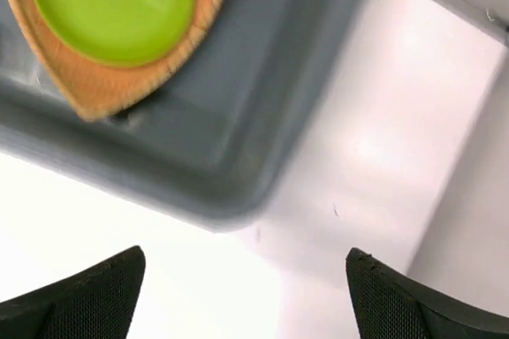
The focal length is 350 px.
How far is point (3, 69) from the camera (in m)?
0.361
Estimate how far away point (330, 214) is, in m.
0.467
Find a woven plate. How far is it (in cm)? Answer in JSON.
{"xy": [100, 90], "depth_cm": 34.3}
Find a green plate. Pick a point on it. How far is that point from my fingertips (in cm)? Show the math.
Where the fingertips would meet: at (244, 254), depth: about 14.9 cm
Green plate: at (117, 33), depth: about 34.8 cm
Ahead = object depth - fingertip depth = 34.8 - 14.9 = 19.9 cm
Right of the fingertips: about -13.6 cm
Down from the fingertips: about -19.8 cm
Distance = sqrt(ahead^2 + right^2 + down^2) = sqrt(19.9^2 + (-13.6)^2 + (-19.8)^2) = 31.2 cm
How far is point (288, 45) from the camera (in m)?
0.333
